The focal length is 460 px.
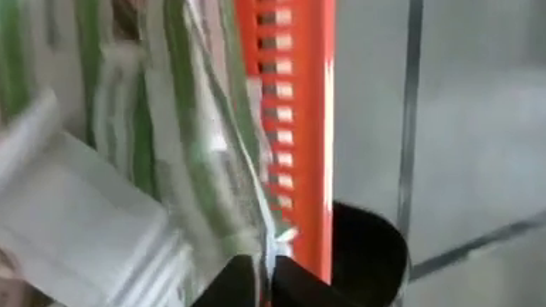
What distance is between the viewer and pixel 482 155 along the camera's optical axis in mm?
2019

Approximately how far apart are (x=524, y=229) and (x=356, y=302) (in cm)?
249.8

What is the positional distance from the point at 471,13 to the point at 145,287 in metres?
1.931

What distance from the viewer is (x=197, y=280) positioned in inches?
4.88

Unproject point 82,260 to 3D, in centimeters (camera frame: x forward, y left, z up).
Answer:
(10.3, 4.5, -2.5)

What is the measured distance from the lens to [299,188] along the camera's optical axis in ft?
0.459

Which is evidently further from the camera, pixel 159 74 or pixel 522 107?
pixel 522 107

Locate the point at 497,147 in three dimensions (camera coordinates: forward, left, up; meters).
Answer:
(2.074, -0.939, 0.020)

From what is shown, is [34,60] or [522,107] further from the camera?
[522,107]

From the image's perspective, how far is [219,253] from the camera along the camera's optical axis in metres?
0.119

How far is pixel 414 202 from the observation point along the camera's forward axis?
5.788 feet

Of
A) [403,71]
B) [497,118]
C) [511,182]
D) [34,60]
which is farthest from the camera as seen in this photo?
[511,182]

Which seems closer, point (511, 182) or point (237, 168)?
point (237, 168)

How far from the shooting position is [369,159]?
1.568 meters

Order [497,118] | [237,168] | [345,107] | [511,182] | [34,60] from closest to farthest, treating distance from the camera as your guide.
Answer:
1. [34,60]
2. [237,168]
3. [345,107]
4. [497,118]
5. [511,182]

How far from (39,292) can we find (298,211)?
7.6 centimetres

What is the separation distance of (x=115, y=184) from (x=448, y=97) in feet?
6.034

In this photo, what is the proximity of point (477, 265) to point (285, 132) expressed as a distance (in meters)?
2.249

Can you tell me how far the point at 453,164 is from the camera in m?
1.888

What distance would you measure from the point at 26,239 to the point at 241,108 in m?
0.063

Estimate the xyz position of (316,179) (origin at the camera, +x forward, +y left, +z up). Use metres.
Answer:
(0.137, -0.012, -0.008)

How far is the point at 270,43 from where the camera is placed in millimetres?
137

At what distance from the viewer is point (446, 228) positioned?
6.336ft
